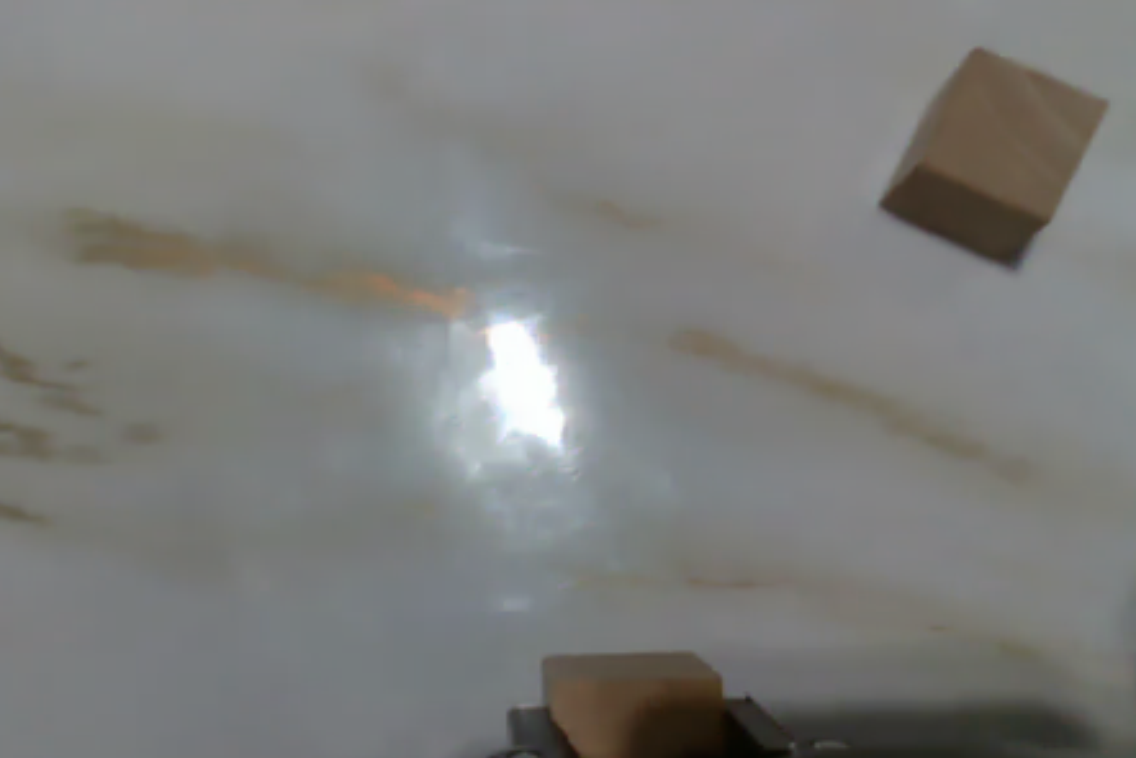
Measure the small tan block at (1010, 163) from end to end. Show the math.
Actual span ≈ 3.2 cm
Opposite edges: (923, 119), (1066, 191)
Span in the image = sqrt((1066 - 923)^2 + (191 - 119)^2) = 160 px
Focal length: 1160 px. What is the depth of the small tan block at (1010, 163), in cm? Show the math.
Distance = focal length * actual span / span in the image = 1160 * 3.2 / 160 = 23.2 cm
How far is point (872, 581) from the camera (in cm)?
26.4
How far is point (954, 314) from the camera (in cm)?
26.6
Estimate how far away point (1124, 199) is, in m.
0.264
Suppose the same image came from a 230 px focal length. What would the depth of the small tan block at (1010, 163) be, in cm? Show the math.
Distance = focal length * actual span / span in the image = 230 * 3.2 / 160 = 4.6 cm
